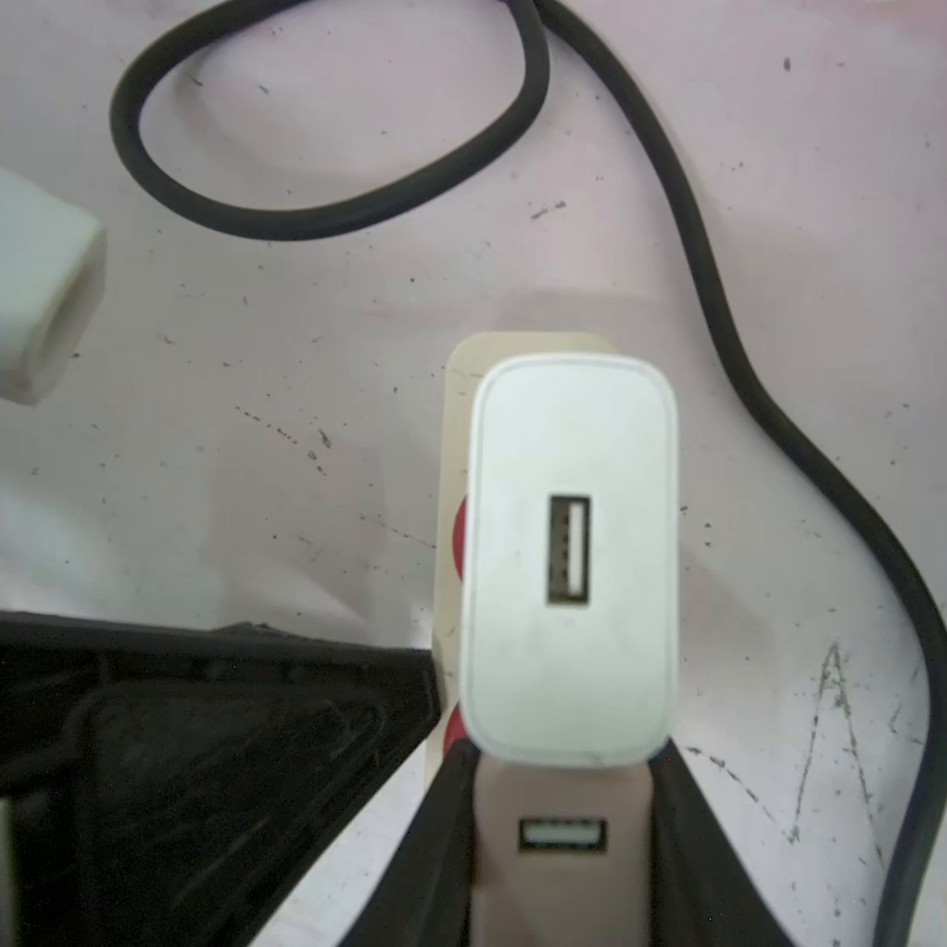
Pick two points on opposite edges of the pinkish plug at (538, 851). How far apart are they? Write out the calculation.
True span ≈ 2.4 cm
Edge pixels: (474, 850), (649, 854)
Apparent span = √((649 − 474)² + (854 − 850)²) = 175 px
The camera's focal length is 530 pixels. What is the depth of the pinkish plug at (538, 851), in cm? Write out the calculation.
Depth = focal length × true span / apparent span = 530 × 2.4 / 175 = 7.3 cm
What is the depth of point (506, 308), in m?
0.162
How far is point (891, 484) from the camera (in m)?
0.151
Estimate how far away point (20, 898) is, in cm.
6.5
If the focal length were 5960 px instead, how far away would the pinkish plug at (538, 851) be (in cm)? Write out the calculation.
Depth = focal length × true span / apparent span = 5960 × 2.4 / 175 = 81.7 cm
